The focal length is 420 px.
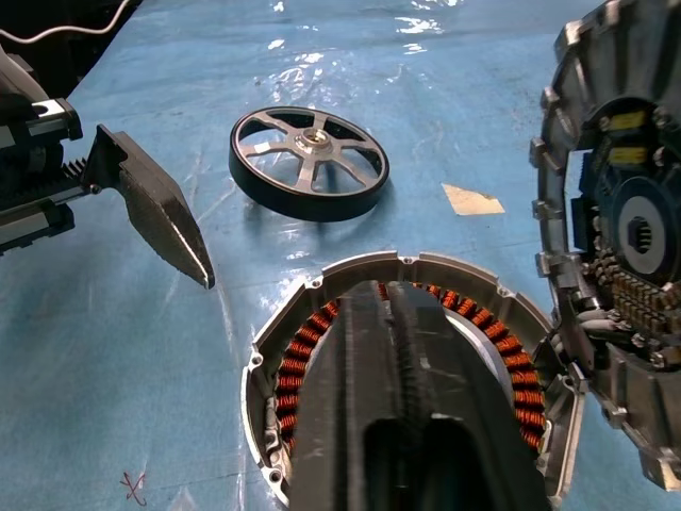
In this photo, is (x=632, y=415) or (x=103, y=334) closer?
(x=632, y=415)

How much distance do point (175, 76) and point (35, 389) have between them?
0.305 meters

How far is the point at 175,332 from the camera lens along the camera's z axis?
0.177 m

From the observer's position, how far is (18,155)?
0.140 meters

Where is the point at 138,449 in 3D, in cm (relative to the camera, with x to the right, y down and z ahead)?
(-6.7, 6.6, 14.4)

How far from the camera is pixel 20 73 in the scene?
0.456 ft

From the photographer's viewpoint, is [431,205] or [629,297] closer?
[629,297]

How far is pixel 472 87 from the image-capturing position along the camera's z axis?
0.318m

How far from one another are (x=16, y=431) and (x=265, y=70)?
31.9 cm

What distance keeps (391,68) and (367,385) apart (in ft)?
1.128

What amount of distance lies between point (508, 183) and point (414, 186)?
5.2cm

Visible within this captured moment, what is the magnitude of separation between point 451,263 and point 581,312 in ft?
0.163

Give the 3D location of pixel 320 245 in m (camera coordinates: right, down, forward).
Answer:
(-0.007, -0.006, 0.209)

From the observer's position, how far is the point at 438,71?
0.343 meters

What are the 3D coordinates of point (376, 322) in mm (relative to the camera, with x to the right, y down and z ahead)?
(8, 12, 79)

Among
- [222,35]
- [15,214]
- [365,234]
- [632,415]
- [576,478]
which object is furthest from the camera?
[222,35]

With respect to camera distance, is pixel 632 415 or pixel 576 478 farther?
pixel 576 478

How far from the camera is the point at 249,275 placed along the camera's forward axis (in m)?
0.197

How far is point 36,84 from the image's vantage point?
0.143 metres

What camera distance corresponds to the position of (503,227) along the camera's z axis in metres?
0.208

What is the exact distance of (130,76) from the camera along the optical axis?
1.252 ft

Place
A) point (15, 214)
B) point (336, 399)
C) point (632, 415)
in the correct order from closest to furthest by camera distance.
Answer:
1. point (336, 399)
2. point (632, 415)
3. point (15, 214)

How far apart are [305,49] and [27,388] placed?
1.169 feet
